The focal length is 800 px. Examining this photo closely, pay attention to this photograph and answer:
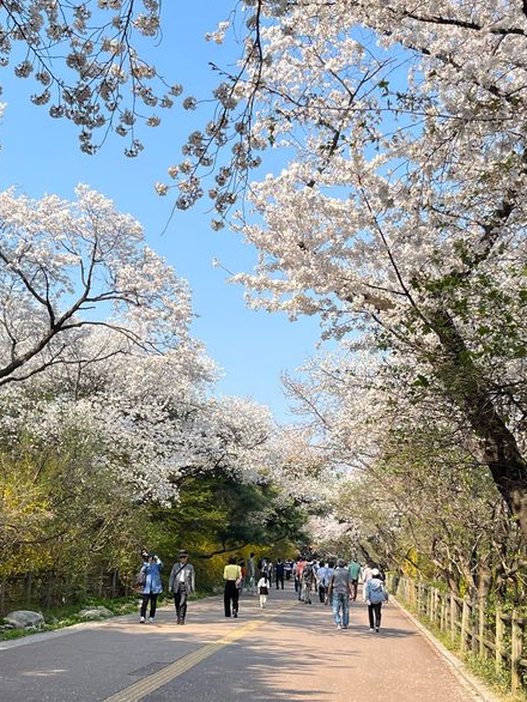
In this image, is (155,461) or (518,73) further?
(155,461)

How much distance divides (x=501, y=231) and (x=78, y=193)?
18.0 meters

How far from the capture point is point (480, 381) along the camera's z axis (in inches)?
299

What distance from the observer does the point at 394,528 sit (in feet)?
105

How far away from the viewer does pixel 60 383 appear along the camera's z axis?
30.3m

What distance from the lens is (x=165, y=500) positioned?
28.1 m

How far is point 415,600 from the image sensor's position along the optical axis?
28883mm

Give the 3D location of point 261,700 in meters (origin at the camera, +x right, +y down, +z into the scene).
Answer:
(-0.02, 3.98, 8.87)

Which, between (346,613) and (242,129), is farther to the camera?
(346,613)

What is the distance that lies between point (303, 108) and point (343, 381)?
495 inches

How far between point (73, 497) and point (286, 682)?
1253 cm

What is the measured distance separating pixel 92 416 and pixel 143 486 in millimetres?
3269

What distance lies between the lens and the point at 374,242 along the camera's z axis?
38.7 ft

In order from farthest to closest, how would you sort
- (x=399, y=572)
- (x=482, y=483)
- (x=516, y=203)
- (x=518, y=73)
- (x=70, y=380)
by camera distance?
(x=399, y=572)
(x=70, y=380)
(x=482, y=483)
(x=518, y=73)
(x=516, y=203)

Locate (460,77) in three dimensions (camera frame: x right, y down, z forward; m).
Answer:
(1.85, -2.57, 7.85)

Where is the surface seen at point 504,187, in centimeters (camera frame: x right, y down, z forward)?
(229, -155, 786)

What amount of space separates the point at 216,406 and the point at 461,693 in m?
28.3

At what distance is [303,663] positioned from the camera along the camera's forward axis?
1251 centimetres

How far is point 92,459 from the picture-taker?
22.8 meters

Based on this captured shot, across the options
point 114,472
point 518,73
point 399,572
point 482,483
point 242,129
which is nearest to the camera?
point 242,129

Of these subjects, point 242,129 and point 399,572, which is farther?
point 399,572

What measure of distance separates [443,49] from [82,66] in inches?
183

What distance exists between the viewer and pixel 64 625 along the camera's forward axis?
18196 millimetres
